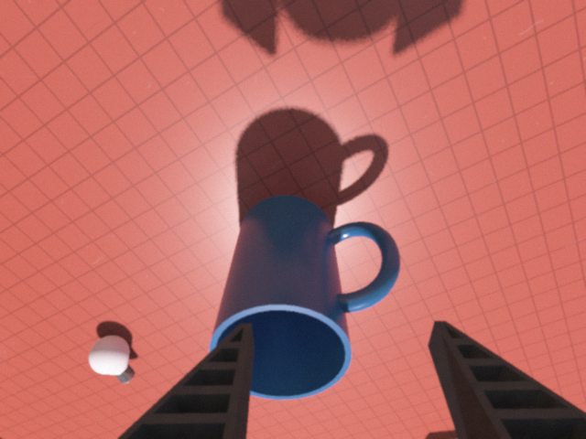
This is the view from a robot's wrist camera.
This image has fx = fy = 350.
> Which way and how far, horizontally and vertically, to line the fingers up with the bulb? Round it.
17 centimetres left and 16 centimetres down
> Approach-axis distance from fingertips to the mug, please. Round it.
5 centimetres
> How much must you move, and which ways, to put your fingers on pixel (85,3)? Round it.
13 centimetres left, 10 centimetres up and 14 centimetres forward
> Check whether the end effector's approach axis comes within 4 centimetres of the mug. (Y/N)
Y
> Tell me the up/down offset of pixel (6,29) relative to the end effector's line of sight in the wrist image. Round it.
8 centimetres up
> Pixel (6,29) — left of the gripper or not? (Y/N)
Y
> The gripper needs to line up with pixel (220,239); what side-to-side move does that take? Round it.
7 centimetres left
